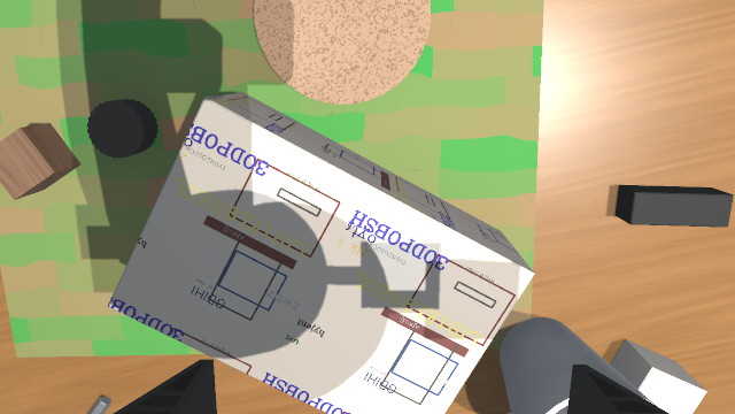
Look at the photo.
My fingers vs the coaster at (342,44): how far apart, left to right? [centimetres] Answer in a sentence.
Centering the tool tip on the coaster at (342,44) calls for a sideways translation of 2.3 centimetres left.
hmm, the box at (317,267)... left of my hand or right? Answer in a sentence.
To reach the box at (317,267), the hand has to go left.
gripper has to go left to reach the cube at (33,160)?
Yes.
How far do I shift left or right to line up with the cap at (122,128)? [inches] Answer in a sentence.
The sideways correction needed to align the end effector with the cap at (122,128) is 5.7 inches left.
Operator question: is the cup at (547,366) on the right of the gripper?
Yes.
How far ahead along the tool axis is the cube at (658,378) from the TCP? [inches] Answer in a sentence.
The forward distance from the fingertips along the tool axis to the cube at (658,378) is 6.0 inches.
